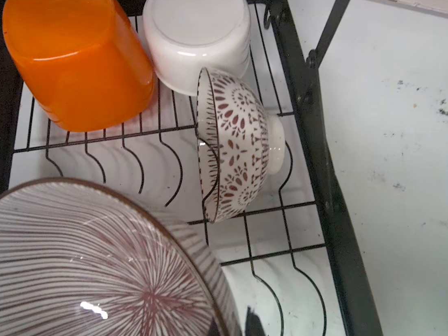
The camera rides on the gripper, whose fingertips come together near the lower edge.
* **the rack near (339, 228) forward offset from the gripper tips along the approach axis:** 0.111 meters
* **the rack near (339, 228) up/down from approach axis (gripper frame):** down 0.046 meters
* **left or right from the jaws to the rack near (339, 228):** right
